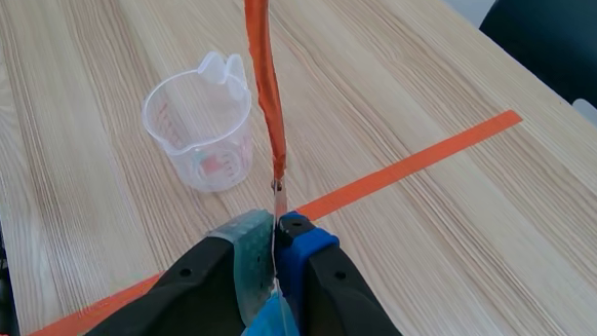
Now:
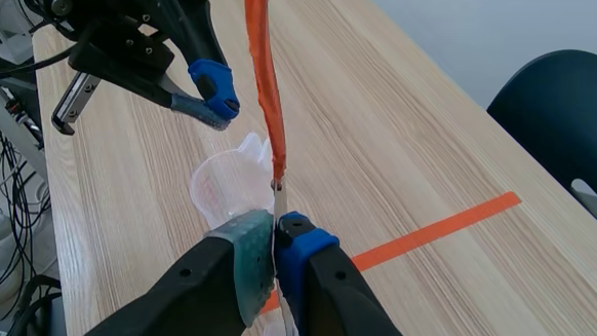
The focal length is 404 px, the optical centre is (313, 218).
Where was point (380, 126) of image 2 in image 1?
[361, 51]
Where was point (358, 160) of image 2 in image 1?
[339, 87]
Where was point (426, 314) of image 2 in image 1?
[425, 245]
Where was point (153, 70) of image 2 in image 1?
out of view
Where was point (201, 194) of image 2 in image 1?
[158, 123]
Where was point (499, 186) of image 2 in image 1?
[497, 105]
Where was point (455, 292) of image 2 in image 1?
[456, 219]
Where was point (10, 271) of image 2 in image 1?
out of view
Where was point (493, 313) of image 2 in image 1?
[500, 240]
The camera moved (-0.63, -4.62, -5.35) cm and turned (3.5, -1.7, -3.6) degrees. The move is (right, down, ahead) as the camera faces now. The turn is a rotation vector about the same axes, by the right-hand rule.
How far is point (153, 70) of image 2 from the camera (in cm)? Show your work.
Match in image 1: out of view, so can't triangulate
Depth by eye ≈ 24.5 cm
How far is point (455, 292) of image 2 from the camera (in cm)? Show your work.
Match in image 1: (456, 219)
Lens distortion: small
Without the rotation = (456, 219) rotated by (-3.5, 1.7, 3.6) degrees = (469, 253)
Parallax in y = 253 - 292 = -39 px
Pixels from centre = 253 - 218 = 35 px
Depth = (focal length · move down - pixels from centre · move ahead) / parallax = (404 · (-4.62) - 35 · (-5.35)) / (-39) = (-1866.48 - (-187.25)) / (-39) = -1679.23 / (-39) = 43.1 cm
